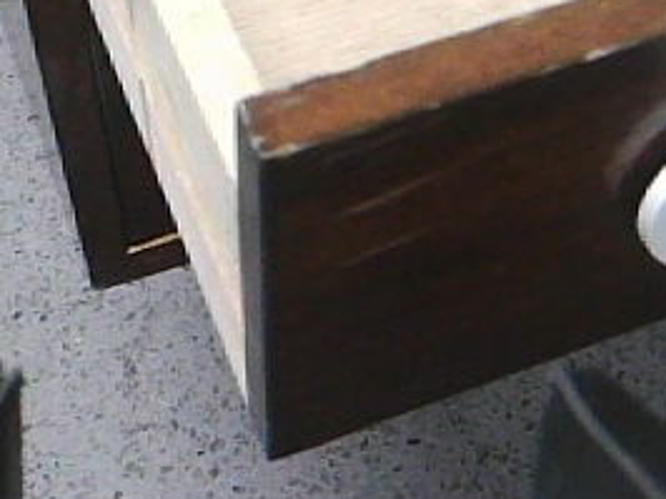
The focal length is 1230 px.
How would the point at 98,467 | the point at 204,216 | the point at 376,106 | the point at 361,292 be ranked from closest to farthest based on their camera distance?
the point at 376,106, the point at 361,292, the point at 204,216, the point at 98,467

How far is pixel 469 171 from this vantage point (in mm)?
153

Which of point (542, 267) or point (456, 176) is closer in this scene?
point (456, 176)

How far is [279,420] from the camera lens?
0.187 metres

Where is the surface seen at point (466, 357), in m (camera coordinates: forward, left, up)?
(0.193, -0.020, -0.016)

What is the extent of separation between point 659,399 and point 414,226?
19.8 centimetres

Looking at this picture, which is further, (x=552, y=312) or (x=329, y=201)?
(x=552, y=312)

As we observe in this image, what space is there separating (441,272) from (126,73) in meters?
0.092

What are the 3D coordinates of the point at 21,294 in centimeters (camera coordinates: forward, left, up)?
(35.3, 8.9, -1.3)

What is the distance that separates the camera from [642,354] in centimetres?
34.4

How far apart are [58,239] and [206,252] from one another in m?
0.180

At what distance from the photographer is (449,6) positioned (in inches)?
9.86

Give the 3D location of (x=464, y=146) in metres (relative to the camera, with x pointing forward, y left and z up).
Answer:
(0.148, -0.016, 0.012)

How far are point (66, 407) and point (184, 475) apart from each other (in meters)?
0.038

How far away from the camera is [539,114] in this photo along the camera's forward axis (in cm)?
14.9

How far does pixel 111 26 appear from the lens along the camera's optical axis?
0.233m

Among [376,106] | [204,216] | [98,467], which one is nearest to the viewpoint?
[376,106]

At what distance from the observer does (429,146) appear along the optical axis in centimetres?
14.5

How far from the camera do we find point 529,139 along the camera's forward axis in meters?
0.152

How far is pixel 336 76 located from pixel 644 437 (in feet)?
0.187

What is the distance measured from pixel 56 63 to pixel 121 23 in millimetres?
70

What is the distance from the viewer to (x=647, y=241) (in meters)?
0.176

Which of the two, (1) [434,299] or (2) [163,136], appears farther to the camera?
(2) [163,136]
